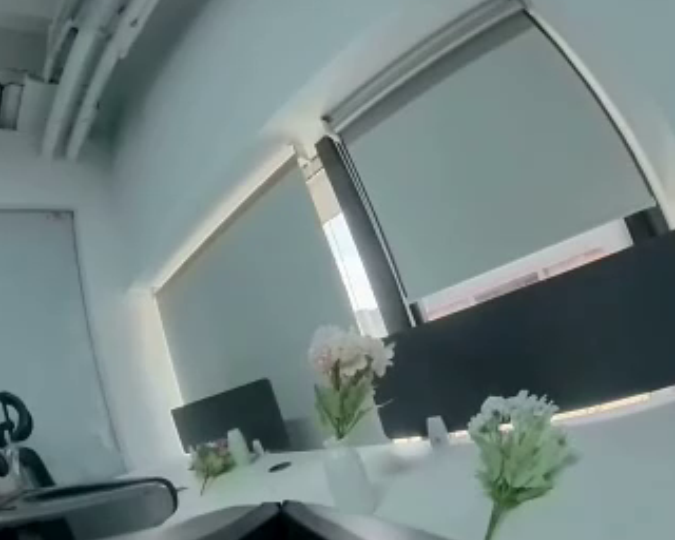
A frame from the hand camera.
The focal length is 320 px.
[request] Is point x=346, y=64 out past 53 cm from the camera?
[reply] Yes.
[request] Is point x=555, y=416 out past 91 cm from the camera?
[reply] No.
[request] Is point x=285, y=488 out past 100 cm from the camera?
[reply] No.
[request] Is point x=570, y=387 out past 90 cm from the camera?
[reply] No.
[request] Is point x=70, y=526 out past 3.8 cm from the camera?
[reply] Yes.
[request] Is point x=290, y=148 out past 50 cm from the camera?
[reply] Yes.
